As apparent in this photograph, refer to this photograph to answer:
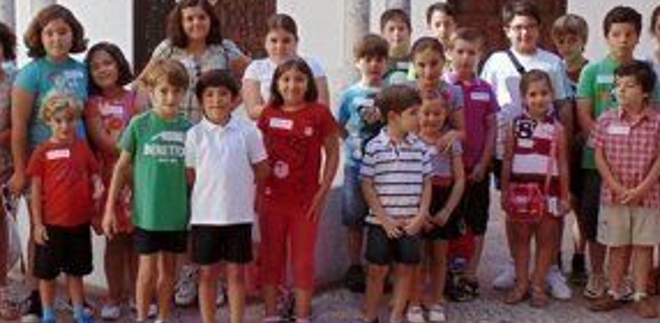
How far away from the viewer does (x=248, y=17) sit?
48.1 ft

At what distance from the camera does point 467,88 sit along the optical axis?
567cm

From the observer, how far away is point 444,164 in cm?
533

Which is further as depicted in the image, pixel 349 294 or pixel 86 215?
pixel 349 294

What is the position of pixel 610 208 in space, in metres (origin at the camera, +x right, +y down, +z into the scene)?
(1.34, 0.22, 5.58)

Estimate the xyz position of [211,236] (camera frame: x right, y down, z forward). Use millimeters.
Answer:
(-509, 320, 4711)

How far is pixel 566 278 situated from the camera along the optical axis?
6.18 m

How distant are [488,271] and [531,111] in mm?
1303

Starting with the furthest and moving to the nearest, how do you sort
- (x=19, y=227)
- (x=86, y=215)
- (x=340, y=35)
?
(x=340, y=35) > (x=19, y=227) > (x=86, y=215)

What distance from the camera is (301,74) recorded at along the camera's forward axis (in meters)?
4.90

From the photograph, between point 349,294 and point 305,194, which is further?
point 349,294

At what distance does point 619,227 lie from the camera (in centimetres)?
559

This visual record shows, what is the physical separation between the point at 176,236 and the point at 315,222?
2.10 feet

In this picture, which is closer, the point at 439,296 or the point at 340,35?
the point at 439,296

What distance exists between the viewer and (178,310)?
5.50 metres

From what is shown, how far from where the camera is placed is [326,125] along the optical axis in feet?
16.2

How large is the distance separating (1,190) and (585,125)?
2909mm

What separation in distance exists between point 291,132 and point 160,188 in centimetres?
65

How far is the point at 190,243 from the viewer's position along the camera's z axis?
4.78 m

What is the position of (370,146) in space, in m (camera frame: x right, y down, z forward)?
(0.18, -0.07, 5.08)

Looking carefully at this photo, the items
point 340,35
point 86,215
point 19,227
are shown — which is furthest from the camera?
point 340,35

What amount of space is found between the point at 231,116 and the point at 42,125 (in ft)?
3.06

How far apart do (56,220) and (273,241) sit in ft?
3.24
